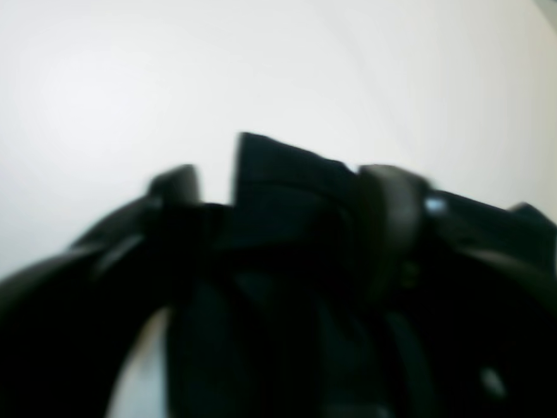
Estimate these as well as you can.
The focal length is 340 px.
Between the spot at pixel [62, 128] and the spot at pixel [191, 45], what's closest to the camera?
spot at pixel [62, 128]
From where this photo was taken, how far away is the spot at pixel [23, 138] (meters)? Just the number.
0.124
Which is nearest the camera out of the spot at pixel [265, 105] and the spot at pixel [90, 109]?
spot at pixel [90, 109]
What's the depth to the spot at pixel [384, 8] (meters)? Just the number.
0.249
Given 0.39 metres, is the spot at pixel [447, 148] nearer the camera than that? Return a boolean.
True
Next, the distance between the spot at pixel [384, 8] and the spot at pixel [62, 128]. Answer in meters. Just the number.
0.230
